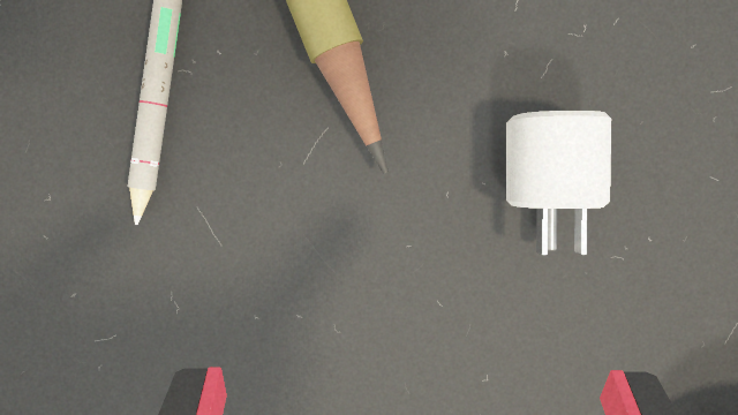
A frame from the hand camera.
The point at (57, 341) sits 217 mm from the camera.
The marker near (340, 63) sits 200 mm from the camera.
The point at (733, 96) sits 222 mm from the camera.
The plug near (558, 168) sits 188 mm from the camera.
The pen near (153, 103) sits 206 mm from the camera.
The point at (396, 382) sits 223 mm from the camera.
